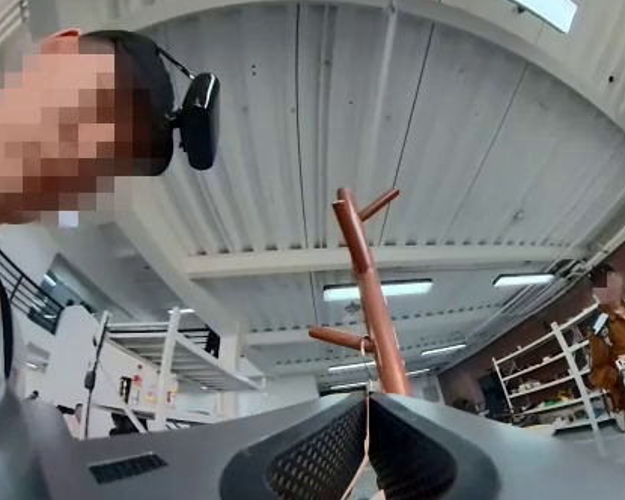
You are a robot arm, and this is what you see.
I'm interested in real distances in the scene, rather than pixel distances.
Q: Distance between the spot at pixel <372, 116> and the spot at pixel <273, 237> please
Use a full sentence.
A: Measured in 3D, the distance from the spot at pixel <372, 116> to the spot at pixel <273, 237> is 1.32 m.
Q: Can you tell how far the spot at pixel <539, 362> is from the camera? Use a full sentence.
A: The camera sees the spot at pixel <539, 362> at a depth of 2.58 m.
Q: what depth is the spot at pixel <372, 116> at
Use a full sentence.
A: Along the camera's viewing axis, the spot at pixel <372, 116> is 1.36 m out.
